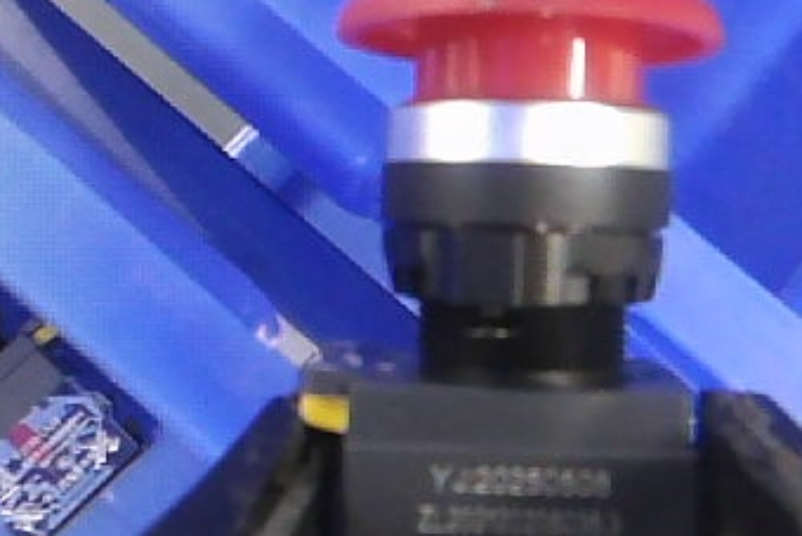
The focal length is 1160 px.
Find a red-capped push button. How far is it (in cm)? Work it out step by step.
Location: (501, 29)
Edge pixels: (338, 28), (722, 37)
Size in pixels = √((722 − 338)² + (37 − 28)²) = 384 px
Physical size ≈ 3.5 cm
Depth = focal length × physical size ÷ size in pixels = 1160 × 3.5 ÷ 384 = 10.6 cm
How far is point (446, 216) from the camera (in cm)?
10.2
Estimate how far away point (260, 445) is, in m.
0.100
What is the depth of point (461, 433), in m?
0.099
